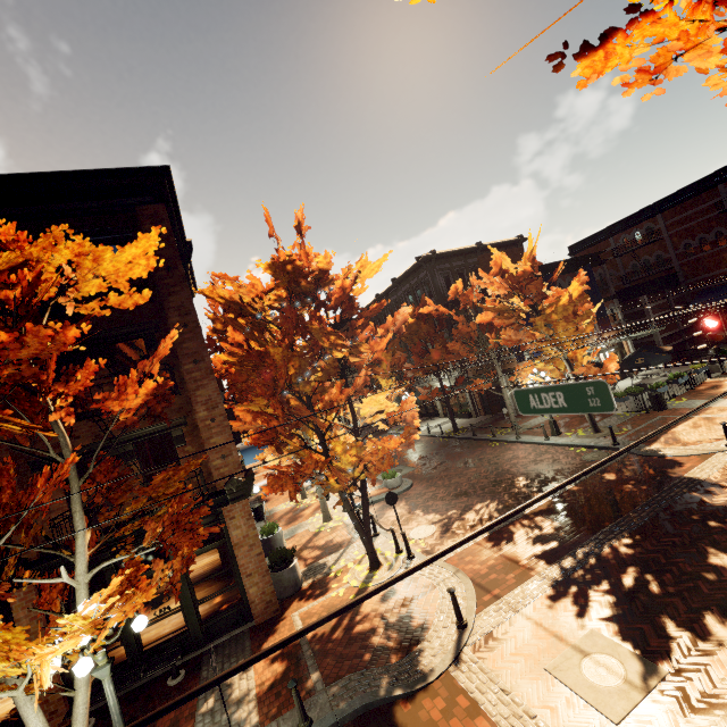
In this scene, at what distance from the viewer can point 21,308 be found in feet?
20.1

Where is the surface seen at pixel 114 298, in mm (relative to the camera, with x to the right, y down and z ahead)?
(-5236, -1372, 7633)

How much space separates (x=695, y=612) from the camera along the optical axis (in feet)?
22.2

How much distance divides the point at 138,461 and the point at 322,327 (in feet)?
21.4

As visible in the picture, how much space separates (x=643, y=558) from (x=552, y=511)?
3.38 metres

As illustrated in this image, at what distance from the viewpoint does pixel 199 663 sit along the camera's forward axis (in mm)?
9625

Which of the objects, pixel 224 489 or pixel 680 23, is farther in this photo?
pixel 224 489

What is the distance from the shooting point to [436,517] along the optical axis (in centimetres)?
1422

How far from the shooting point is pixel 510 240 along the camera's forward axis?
33.6 metres

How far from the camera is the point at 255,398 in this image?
15.8m

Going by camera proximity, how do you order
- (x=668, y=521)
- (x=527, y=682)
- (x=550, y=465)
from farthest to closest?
1. (x=550, y=465)
2. (x=668, y=521)
3. (x=527, y=682)

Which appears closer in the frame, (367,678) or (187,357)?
(367,678)

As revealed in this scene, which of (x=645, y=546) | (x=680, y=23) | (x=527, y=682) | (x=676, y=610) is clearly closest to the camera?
(x=680, y=23)

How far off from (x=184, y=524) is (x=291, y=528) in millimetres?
11708

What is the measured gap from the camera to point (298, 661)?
857cm

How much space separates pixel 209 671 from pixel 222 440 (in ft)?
18.9

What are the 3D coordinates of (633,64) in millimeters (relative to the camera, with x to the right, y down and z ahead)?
(2469, -2739, 3326)

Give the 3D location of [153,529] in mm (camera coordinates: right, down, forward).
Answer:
(-4043, 3210, 7012)

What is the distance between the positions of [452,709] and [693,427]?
14.9 m

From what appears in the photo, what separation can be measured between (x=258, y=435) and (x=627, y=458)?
45.6ft

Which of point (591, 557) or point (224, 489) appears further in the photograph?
point (224, 489)

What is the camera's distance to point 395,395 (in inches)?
1385

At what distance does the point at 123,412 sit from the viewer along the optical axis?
6879 millimetres
